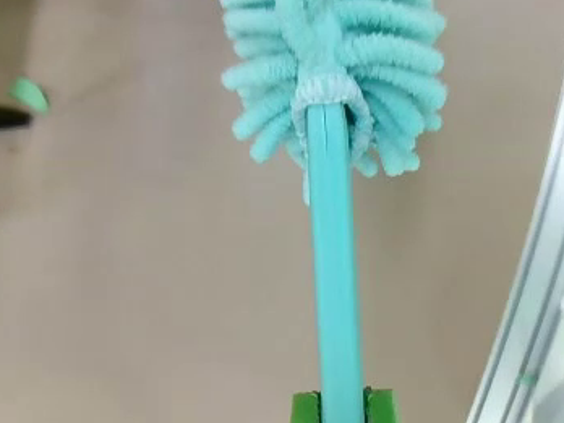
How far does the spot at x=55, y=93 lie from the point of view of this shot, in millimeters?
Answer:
443
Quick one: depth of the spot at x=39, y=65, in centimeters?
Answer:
44.2
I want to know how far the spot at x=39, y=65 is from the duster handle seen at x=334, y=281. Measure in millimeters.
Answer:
399
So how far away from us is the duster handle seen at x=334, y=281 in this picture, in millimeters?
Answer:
129
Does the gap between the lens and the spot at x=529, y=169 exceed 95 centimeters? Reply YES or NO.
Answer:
NO
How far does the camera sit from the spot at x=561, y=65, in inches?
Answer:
14.6
